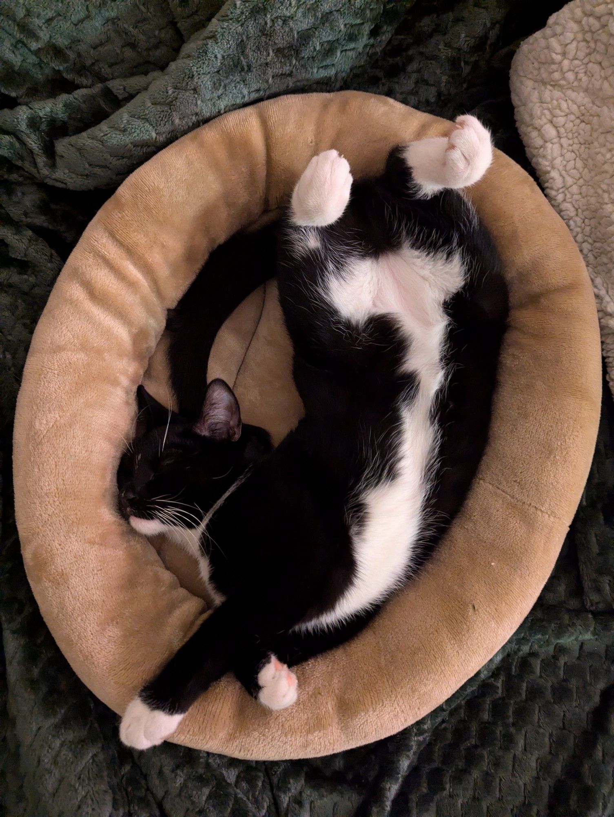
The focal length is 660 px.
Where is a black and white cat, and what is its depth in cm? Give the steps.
Location: (353, 434)
Opposite edges: (152, 743), (475, 121)
Span in pixels = sqrt((475 - 152)^2 + (743 - 121)^2) = 701 px
True span ≈ 50.1 cm
Distance from the camera = focal length * true span / span in pixels = 660 * 50.1 / 701 = 47.2 cm
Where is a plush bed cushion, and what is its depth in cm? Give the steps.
Location: (122, 341)
Opposite edges: (288, 753), (293, 96)
Span in pixels = sqrt((293 - 288)^2 + (753 - 96)^2) = 657 px
True span ≈ 46.0 cm
Distance from the camera = focal length * true span / span in pixels = 660 * 46.0 / 657 = 46.2 cm
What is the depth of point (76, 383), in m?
0.46
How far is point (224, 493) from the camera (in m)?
0.48
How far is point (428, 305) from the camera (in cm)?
48.7
